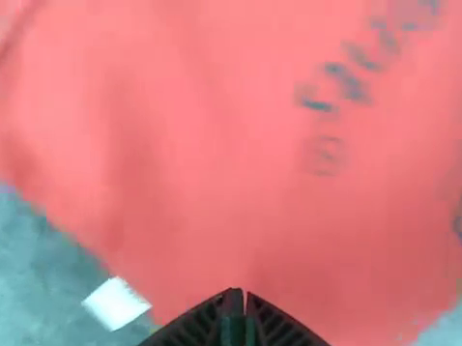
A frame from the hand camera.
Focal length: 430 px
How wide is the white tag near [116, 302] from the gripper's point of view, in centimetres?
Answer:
~1.8 centimetres
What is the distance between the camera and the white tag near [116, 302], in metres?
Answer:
~0.165 metres
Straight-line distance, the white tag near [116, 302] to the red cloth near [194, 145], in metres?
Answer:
~0.067 metres
